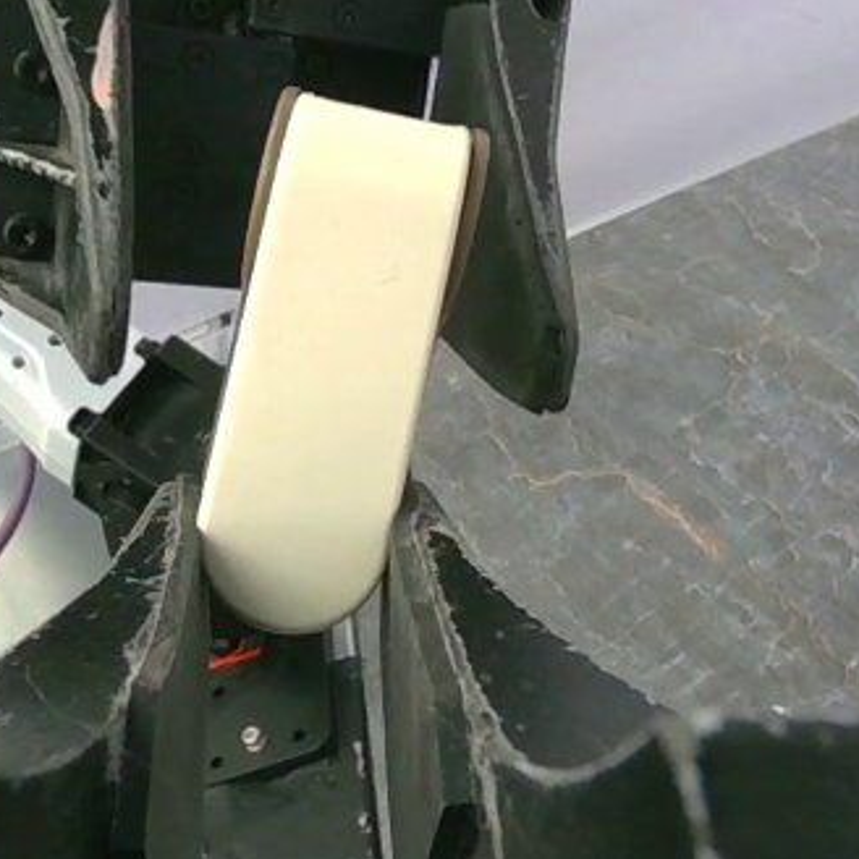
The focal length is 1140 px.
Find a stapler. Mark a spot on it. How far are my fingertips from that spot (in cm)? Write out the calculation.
Where the fingertips would meet: at (301, 503), depth ≈ 15.0 cm
Stapler: at (336, 360), depth ≈ 12.8 cm
Forward = object depth − fingertip depth = 12.8 − 15.0 = -2.2 cm
Right of the fingertips ≈ 0.4 cm
Down from the fingertips ≈ -1.9 cm
Total distance = √(forward² + right² + down²) = √((-2.2)² + 0.4² + (-1.9)²) = 2.9 cm
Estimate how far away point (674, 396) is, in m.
0.566
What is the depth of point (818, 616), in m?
0.436
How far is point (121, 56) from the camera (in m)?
0.175
